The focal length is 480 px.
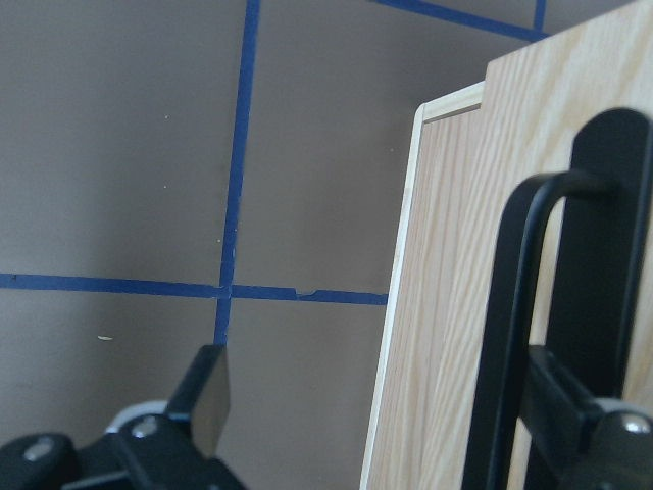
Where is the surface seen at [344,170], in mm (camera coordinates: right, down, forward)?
(7, -56, 370)

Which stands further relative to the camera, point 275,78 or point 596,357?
point 275,78

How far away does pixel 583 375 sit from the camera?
0.149 m

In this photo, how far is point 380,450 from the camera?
375 millimetres

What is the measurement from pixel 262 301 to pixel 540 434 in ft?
0.866

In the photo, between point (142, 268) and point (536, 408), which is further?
point (142, 268)

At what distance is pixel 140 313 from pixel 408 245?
204mm

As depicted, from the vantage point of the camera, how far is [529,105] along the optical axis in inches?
8.53

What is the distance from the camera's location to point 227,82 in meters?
0.339

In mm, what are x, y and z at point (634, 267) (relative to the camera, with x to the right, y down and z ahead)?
(87, 7, 138)

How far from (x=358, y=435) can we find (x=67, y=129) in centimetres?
31.9

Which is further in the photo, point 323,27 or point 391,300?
point 391,300

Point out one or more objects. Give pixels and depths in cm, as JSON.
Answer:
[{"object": "handle", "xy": [510, 337], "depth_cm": 13.5}]

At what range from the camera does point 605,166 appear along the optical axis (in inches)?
5.84

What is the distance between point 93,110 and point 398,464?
32.3cm

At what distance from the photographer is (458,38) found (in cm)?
38.4

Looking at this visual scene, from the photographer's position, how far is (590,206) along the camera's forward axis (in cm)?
15.2

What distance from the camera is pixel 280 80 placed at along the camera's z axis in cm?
34.9
